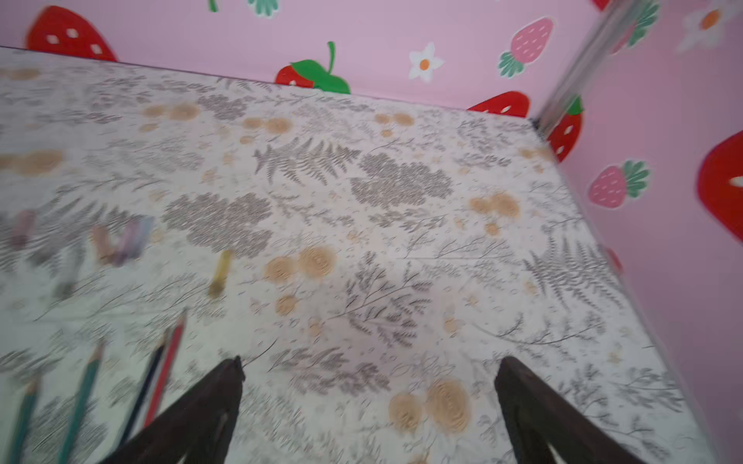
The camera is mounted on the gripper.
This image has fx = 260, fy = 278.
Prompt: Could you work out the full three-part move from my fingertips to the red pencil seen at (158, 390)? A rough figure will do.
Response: Left: 171 millimeters, down: 118 millimeters, forward: 71 millimeters

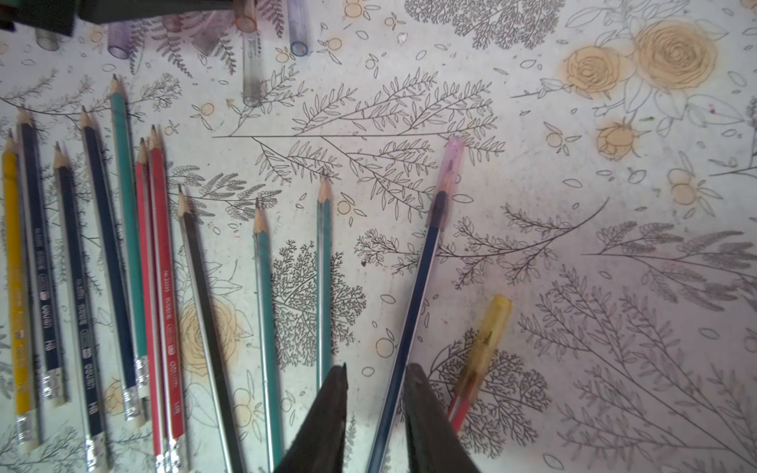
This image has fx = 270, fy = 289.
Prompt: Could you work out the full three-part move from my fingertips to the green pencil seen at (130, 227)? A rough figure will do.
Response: Left: 143 millimeters, up: 21 millimeters, forward: 75 millimeters

